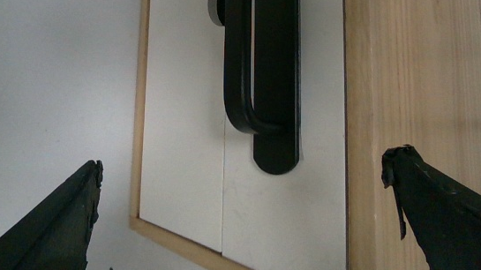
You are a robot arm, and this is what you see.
### 1.6 inches forward along the gripper axis — would that still leave it short of the drawer at (320, 62)? Answer yes or no.
Yes.

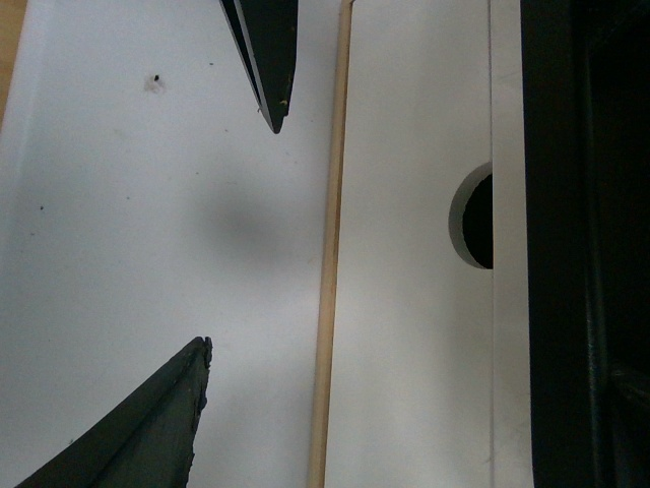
### 5 inches forward along the gripper axis — would that still leave it short of the notch at (475, 219)? Answer yes or no.
No.

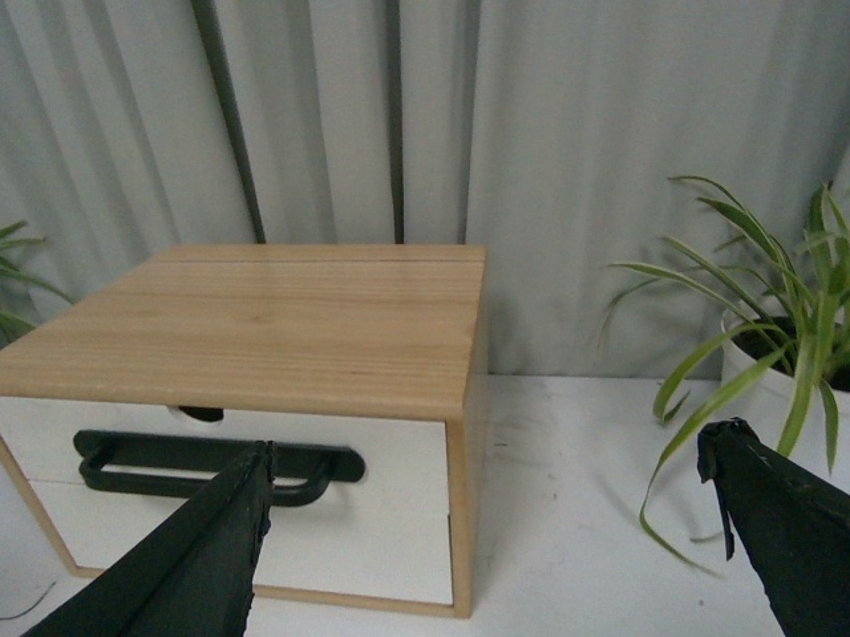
### 10 inches forward along the gripper axis — would that still leave it short of the drawer at (399, 458)? Answer yes or no.
No.

